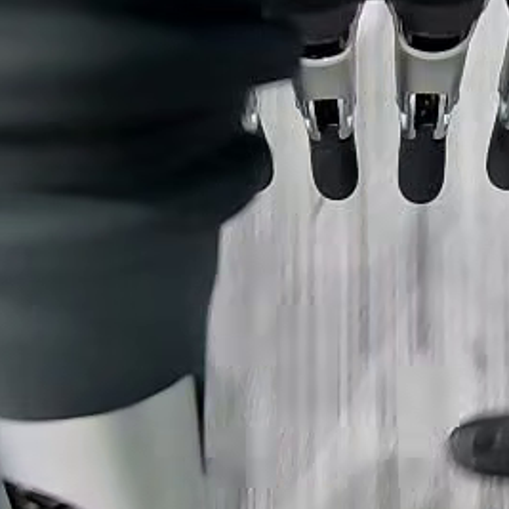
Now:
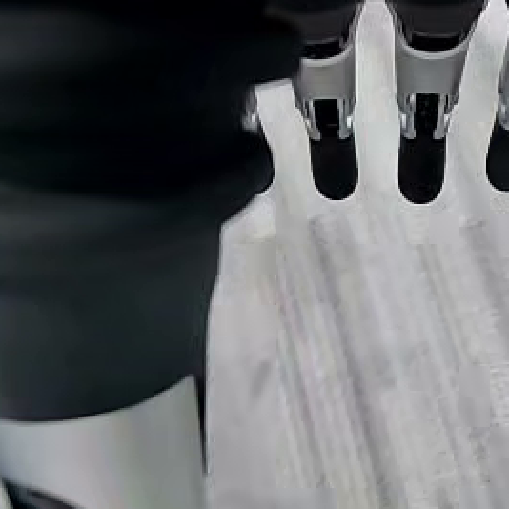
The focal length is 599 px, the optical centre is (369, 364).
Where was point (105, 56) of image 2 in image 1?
on the gripper
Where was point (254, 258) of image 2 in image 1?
hidden
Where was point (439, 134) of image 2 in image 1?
on the gripper
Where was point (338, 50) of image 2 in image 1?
on the gripper
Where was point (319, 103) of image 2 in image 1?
on the gripper
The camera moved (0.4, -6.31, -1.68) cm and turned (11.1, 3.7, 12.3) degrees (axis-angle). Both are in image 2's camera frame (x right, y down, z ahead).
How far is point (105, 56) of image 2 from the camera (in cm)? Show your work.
Same point in image 1: it moves with the camera, so can't triangulate
Depth by eye ≈ 4.5 cm
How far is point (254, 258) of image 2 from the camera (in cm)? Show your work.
Same point in image 1: hidden, so can't triangulate
Depth by eye ≈ 74.4 cm
